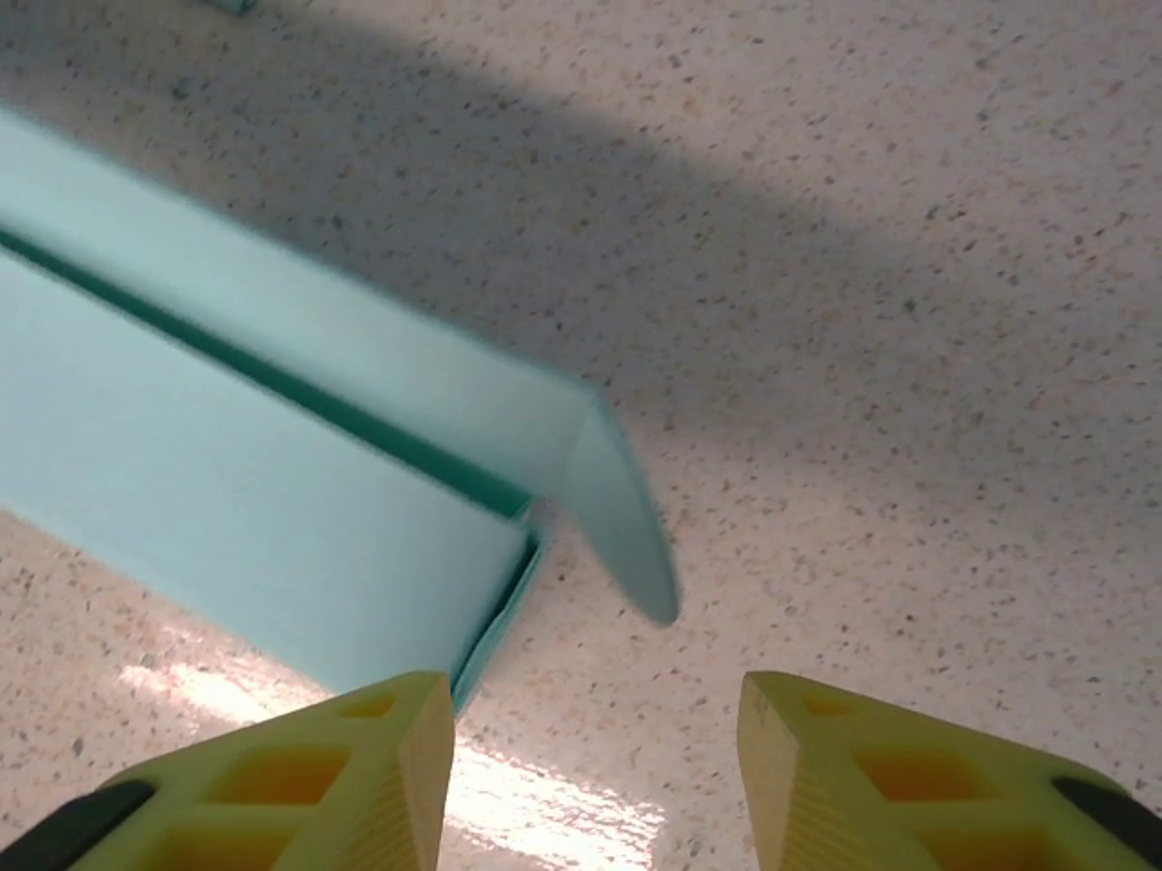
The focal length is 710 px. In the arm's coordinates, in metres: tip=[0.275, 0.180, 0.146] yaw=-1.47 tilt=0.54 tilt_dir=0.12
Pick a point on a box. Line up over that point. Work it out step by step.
Box: at (296, 454)
Where the gripper would land: (598, 584)
Error right in the picture ≈ -0.055 m
Error up in the picture ≈ 0.036 m
Picture right, in the arm's axes = (cos(yaw), sin(yaw)) = (cos(-1.47), sin(-1.47)) = (0.101, -0.995)
Picture up, in the arm's axes = (-sin(yaw), cos(yaw)) = (0.995, 0.101)
Move = error right × picture right + error up × picture up = -0.055 × (0.101, -0.995) + 0.036 × (0.995, 0.101) = (0.030, 0.058) m
New position = tip + move = (0.275, 0.180) + (0.030, 0.058) = (0.305, 0.238) m
Distance to move = √(0.030² + 0.058²) = 0.065 m
Lined up before the move (within 0.02 m)? 0.065 ≥ 0.02, so no
